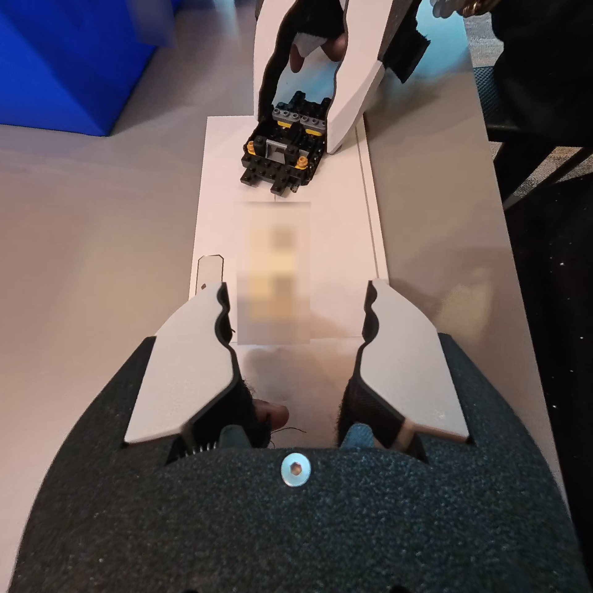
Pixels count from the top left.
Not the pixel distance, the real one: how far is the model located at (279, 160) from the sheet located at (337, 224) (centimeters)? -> 6.7 cm
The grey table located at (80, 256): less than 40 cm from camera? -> yes
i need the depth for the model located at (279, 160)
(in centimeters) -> 18.6 cm
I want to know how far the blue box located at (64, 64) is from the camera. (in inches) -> 6.6 in
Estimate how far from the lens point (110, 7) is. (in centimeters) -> 19.1 cm
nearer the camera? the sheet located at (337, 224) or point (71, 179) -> the sheet located at (337, 224)
